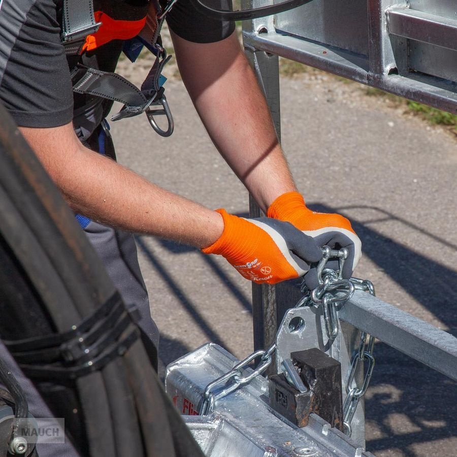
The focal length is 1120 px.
The camera is separated from the orange and grey work glove at pixel 264,249 by 1.7 m.
The camera is separated from the galvanized mounting plate at pixel 316,335 by 1.6 m.
The camera is separated from the metal harness d-ring by 2.1 m.
The camera is separated from the rusted steel stop block at pixel 315,393 by 1.5 m.
The width across the orange and grey work glove at pixel 264,249 works out to 0.1 m.
The real-world length of the galvanized mounting plate at pixel 316,335 comes to approximately 0.2 m.
The physical width of the rusted steel stop block at pixel 315,393 comes out to 0.1 m.
A straight line from the orange and grey work glove at pixel 264,249 to the metal harness d-ring at pixel 160,112 would be 0.5 m long.
